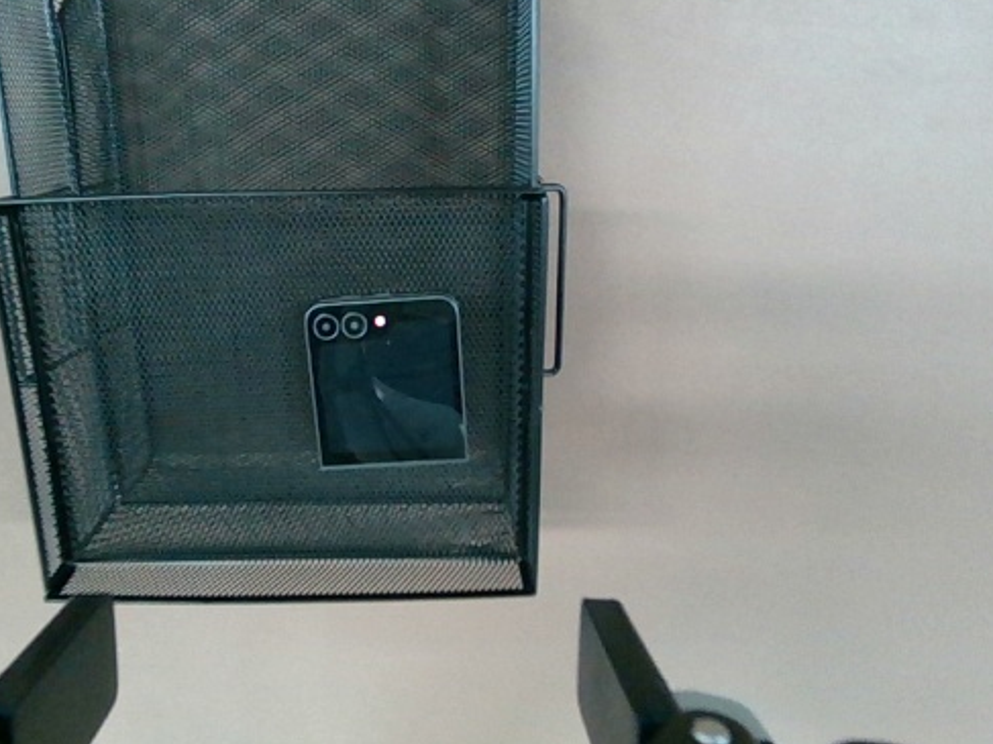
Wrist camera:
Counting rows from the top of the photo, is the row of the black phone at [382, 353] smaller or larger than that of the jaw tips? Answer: Smaller.
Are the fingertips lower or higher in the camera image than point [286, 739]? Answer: Higher.
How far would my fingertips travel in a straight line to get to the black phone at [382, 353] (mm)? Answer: 211 mm.
